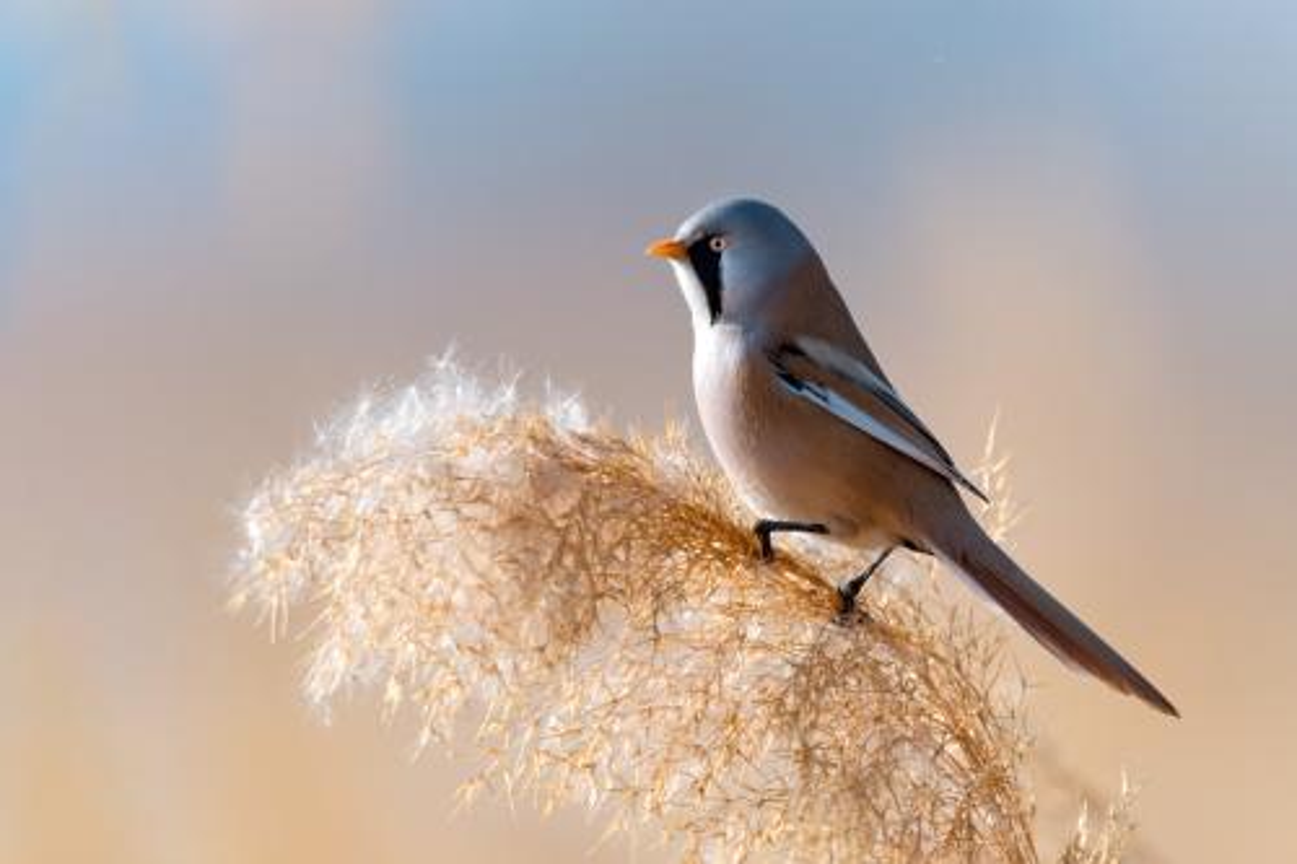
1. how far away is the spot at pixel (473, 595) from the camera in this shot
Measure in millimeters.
~444mm
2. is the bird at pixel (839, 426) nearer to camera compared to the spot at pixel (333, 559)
no
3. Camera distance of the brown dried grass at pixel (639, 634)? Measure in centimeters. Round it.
~46cm
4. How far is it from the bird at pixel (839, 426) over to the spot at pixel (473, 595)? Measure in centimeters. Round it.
~11cm
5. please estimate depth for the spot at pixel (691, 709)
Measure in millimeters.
~452mm
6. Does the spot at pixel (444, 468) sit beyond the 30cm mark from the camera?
yes
